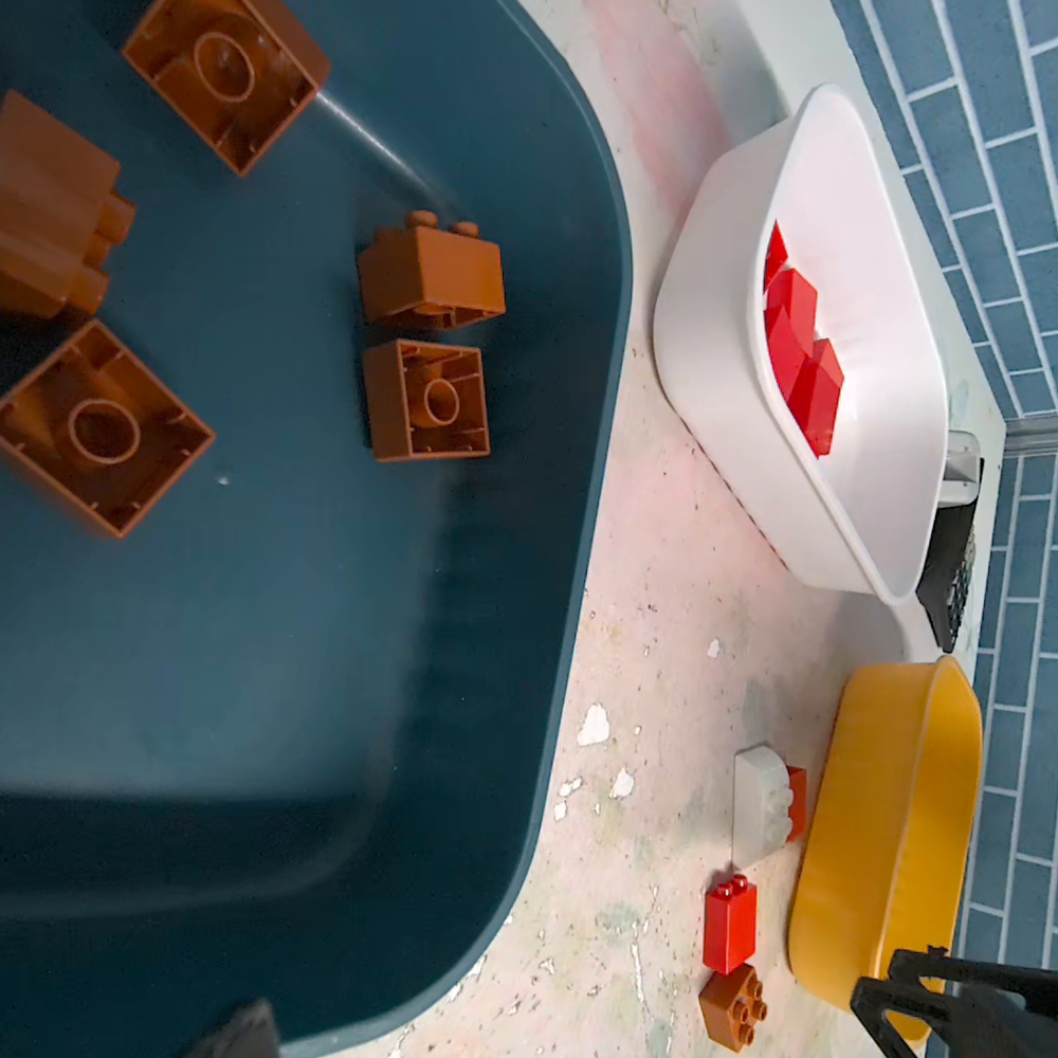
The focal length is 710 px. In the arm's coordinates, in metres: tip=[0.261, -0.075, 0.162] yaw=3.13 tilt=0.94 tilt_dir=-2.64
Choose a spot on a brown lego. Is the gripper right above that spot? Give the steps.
Brown lego: pixel (225, 53)
Going straight down, the gripper lands at: (170, 794)
Gap right in the image ≈ 0.010 m
Gap up in the image ≈ 0.174 m
Image right, in the arm's axes = (cos(yaw), sin(yaw)) = (cos(3.13), sin(3.13)) = (-1.000, 0.012)
Image up, in the arm's axes = (-sin(yaw), cos(yaw)) = (-0.012, -1.000)
Move = gap right × image right + gap up × image up = 0.010 × (-1.000, 0.012) + 0.174 × (-0.012, -1.000) = (-0.012, -0.174) m
New position = tip + move = (0.261, -0.075) + (-0.012, -0.174) = (0.249, -0.249) m
Length of the move = √((-0.012)² + (-0.174)²) = 0.174 m
Lined up (within 0.02 m)? 0.174 ≥ 0.02, so no
